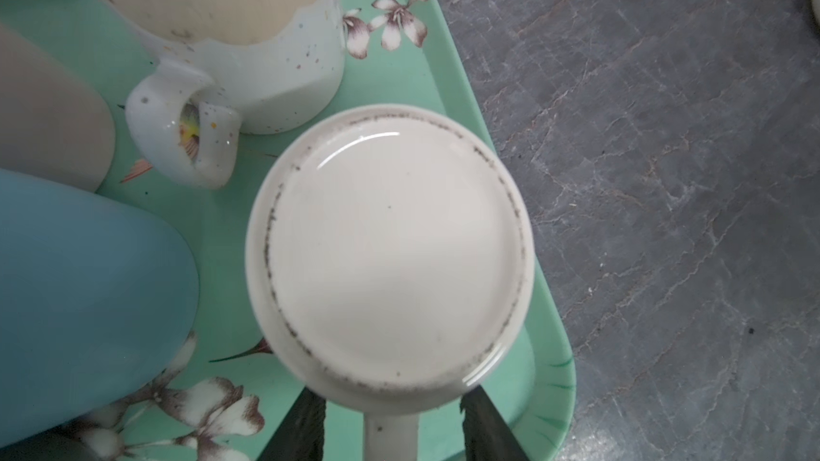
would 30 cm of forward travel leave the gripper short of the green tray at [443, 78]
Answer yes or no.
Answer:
no
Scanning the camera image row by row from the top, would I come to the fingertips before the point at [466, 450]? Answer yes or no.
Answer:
yes
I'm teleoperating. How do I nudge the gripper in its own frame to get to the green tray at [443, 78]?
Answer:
right: 0.030 m, up: 0.070 m and forward: 0.135 m
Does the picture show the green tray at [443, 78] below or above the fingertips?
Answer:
above
